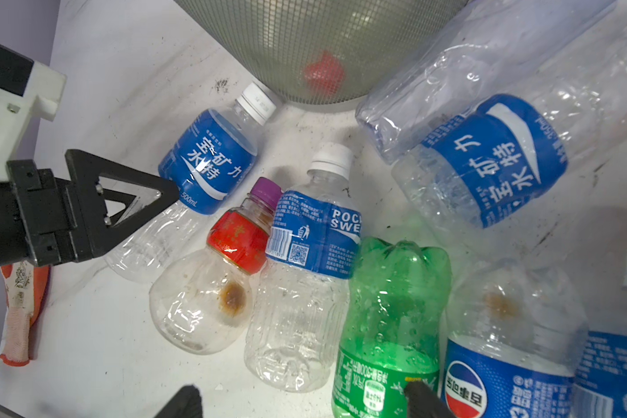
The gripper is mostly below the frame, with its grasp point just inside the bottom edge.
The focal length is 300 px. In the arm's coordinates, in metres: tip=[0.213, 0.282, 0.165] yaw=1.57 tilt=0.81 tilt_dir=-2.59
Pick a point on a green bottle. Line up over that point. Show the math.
Green bottle: at (391, 329)
Going straight down, the gripper lands at: (372, 348)
Offset right in the picture ≈ 0.011 m
Offset up in the picture ≈ 0.010 m
Picture right, in the arm's axes = (cos(yaw), sin(yaw)) = (cos(1.57), sin(1.57)) = (0.001, 1.000)
Picture up, in the arm's axes = (-sin(yaw), cos(yaw)) = (-1.000, 0.001)
Move = offset right * picture right + offset up * picture up = 0.011 * (0.001, 1.000) + 0.010 * (-1.000, 0.001) = (-0.010, 0.011) m
New position = tip + move = (0.213, 0.282) + (-0.010, 0.011) = (0.203, 0.293) m
Length of the move = sqrt((-0.010)^2 + 0.011^2) = 0.015 m
Lined up to begin with (within 0.02 m)? 0.015 < 0.02, so yes
